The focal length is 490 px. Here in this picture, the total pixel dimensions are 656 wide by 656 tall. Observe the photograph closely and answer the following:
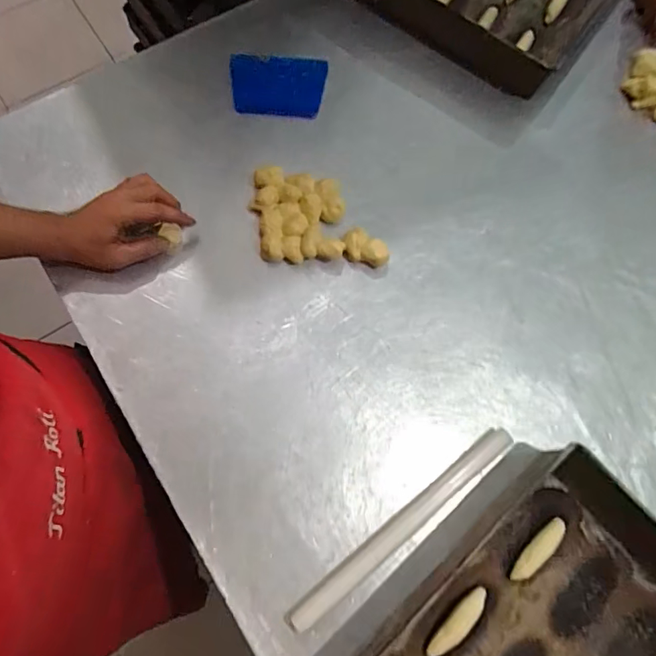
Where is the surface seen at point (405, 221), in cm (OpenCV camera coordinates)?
(9.1, -13.4, 61.5)

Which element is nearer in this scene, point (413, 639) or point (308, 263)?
point (413, 639)

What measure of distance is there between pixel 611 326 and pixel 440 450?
0.828ft

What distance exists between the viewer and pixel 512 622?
51.1 cm

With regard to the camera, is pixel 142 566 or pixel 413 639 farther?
pixel 142 566

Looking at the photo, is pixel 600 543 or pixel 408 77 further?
pixel 408 77

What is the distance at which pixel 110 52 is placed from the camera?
4.932 feet

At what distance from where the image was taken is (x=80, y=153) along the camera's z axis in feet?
1.921

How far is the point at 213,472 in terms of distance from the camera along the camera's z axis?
0.507m

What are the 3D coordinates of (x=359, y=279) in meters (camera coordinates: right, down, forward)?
(0.033, -0.060, 0.587)

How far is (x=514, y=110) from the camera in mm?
665

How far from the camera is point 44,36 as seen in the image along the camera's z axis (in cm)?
145.3

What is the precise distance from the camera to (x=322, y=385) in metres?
0.549

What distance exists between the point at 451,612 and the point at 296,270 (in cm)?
37.7

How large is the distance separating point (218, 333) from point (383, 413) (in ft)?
0.663

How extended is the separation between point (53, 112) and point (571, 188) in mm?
668

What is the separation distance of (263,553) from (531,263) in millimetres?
447

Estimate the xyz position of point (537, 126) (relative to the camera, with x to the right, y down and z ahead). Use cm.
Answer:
(26.5, -26.3, 66.0)

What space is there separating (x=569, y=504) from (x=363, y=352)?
0.824 ft

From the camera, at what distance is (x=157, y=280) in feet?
1.805

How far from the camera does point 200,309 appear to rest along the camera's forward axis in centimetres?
55.2

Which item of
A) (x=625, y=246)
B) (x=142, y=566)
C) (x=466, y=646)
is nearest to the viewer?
(x=466, y=646)

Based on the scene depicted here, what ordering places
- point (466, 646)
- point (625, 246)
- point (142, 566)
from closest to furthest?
point (466, 646), point (142, 566), point (625, 246)
